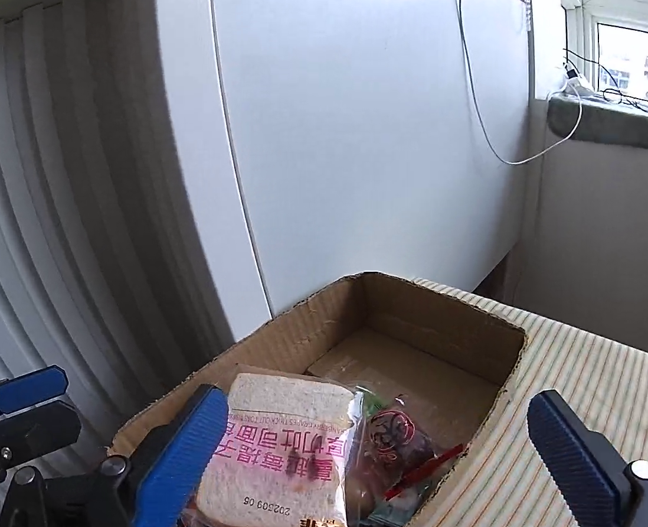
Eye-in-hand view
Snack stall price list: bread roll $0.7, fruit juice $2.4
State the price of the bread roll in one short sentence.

The bread roll costs $0.7.

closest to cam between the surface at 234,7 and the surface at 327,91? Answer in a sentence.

The closer one is the surface at 234,7.

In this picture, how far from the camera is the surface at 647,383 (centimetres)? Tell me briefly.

20.6cm, roughly.

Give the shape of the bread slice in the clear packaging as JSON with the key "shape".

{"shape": "square"}

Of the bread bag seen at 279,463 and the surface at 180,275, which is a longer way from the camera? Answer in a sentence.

I'd go with the surface at 180,275.

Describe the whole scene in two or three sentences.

An open brown container holding packaged bread and other wrapped items sits on a striped cloth, with blue-padded gripper fingers on either side. Behind it are a plain white panel and a pale pleated curtain on the left. At the upper right, a white cable hangs near a window with a grey sill.

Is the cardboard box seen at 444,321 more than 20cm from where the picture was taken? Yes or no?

yes

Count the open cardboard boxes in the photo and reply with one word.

One

